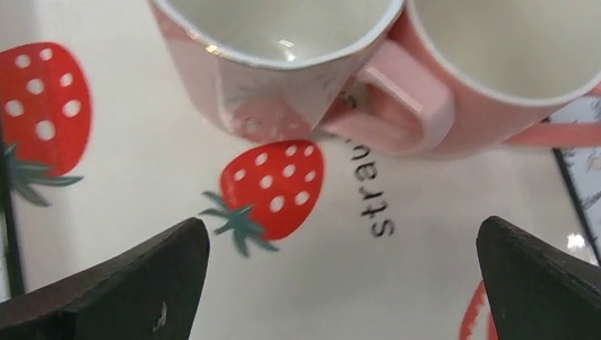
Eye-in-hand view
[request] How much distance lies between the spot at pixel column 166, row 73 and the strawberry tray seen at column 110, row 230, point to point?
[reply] About 8cm.
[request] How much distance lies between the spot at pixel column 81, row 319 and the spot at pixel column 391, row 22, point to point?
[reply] About 11cm.
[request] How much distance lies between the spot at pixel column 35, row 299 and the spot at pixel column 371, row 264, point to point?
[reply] About 17cm.
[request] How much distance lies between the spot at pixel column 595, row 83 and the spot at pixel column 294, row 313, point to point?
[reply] About 16cm.
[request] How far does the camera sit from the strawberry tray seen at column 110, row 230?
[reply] About 23cm.
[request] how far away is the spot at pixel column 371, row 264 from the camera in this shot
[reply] About 24cm.
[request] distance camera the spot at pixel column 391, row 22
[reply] About 14cm.
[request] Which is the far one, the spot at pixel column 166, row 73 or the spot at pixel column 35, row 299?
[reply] The spot at pixel column 166, row 73.
